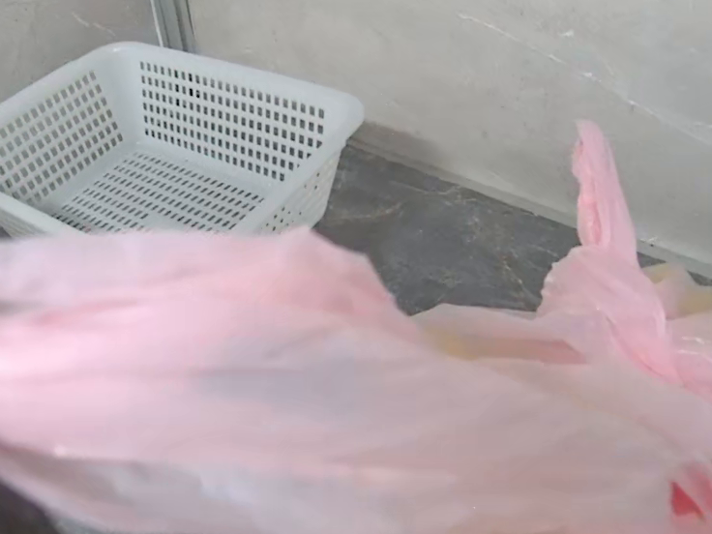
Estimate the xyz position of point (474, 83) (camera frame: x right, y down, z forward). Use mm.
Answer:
(103, -157, 648)

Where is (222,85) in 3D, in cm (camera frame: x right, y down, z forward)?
(-13.8, -16.6, 65.1)

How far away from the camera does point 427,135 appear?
714 mm

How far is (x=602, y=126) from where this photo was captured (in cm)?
59.6

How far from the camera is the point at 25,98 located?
63.4cm

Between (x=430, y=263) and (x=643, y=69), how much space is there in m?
0.211

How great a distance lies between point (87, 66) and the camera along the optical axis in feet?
2.256

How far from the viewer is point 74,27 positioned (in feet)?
2.432

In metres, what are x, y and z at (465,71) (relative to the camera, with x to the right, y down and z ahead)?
(0.095, -0.168, 0.648)

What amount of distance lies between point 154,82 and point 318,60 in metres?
0.185

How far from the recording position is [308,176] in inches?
20.22

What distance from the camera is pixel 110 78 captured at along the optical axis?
2.327ft

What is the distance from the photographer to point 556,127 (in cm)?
62.1

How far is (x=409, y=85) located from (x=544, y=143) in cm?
14.7

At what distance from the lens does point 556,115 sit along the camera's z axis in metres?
0.616
